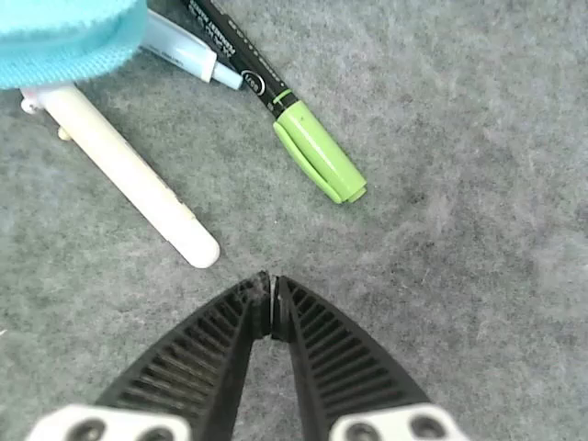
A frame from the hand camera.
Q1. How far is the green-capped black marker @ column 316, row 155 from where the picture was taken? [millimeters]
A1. The depth is 146 mm.

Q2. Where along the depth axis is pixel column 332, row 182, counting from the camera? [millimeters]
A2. 147 mm, roughly.

